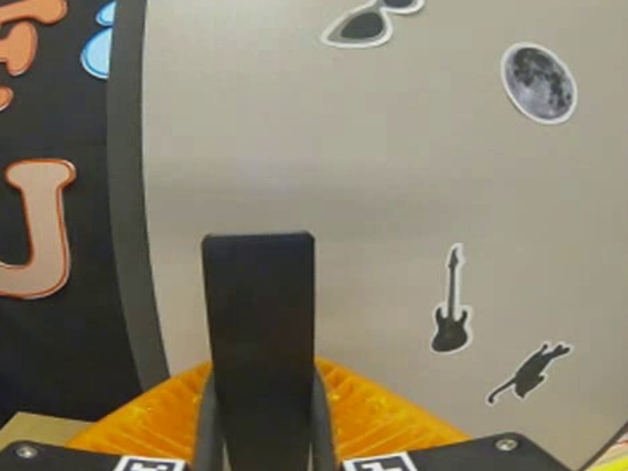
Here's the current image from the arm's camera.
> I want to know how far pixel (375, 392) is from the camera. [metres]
0.125 m
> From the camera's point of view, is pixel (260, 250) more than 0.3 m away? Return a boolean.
false
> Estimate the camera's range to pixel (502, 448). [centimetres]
7.4 cm
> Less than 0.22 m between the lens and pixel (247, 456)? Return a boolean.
true
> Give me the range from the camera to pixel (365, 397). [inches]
4.8 in
